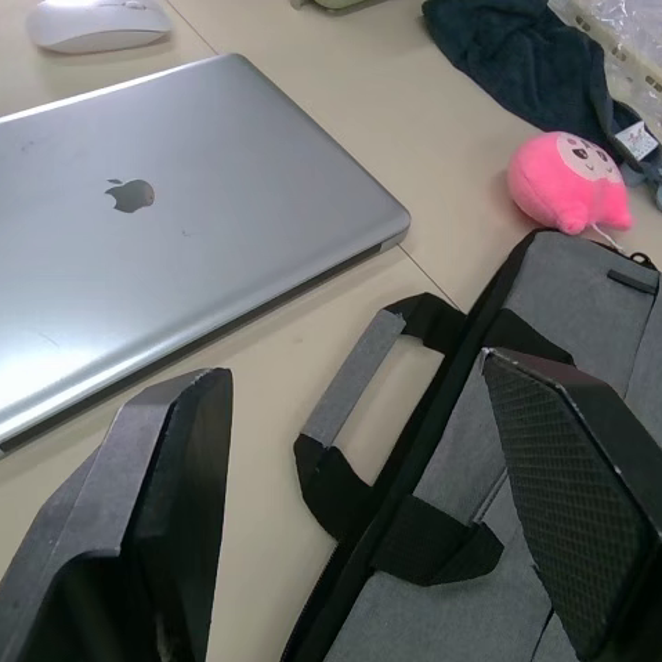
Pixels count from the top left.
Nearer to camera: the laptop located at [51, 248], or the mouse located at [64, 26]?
laptop

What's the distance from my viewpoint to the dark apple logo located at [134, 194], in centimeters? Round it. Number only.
36

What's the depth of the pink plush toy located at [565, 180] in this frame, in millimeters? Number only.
381

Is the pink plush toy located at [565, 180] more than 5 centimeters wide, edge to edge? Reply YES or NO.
YES

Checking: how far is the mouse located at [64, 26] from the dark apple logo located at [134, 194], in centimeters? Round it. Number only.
19

